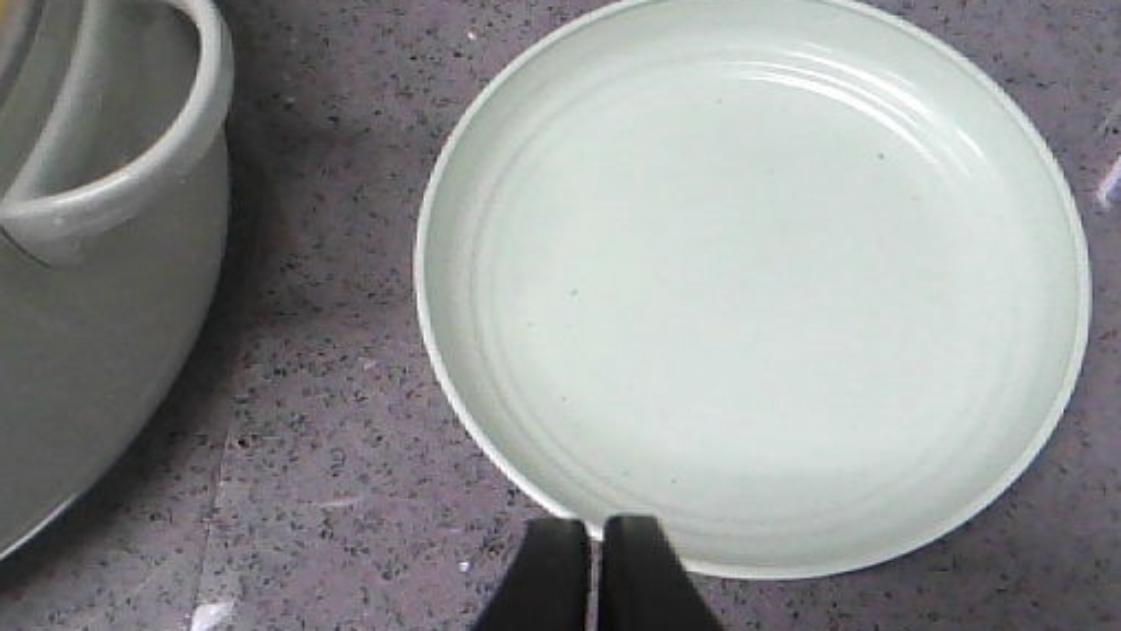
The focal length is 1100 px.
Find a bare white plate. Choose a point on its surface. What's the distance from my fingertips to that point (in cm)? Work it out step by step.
Where the fingertips would meet: pixel (599, 600), depth ~ 12.0 cm
Bare white plate: pixel (753, 259), depth ~ 34.3 cm
Forward = object depth - fingertip depth = 34.3 - 12.0 = 22.3 cm
Right of the fingertips ~ 4.8 cm
Down from the fingertips ~ -5.1 cm
Total distance = sqrt(forward**2 + right**2 + down**2) = sqrt(22.3**2 + 4.8**2 + (-5.1)**2) = 23.4 cm
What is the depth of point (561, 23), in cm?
39.3
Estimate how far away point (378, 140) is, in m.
0.38
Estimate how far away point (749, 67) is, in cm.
36.5
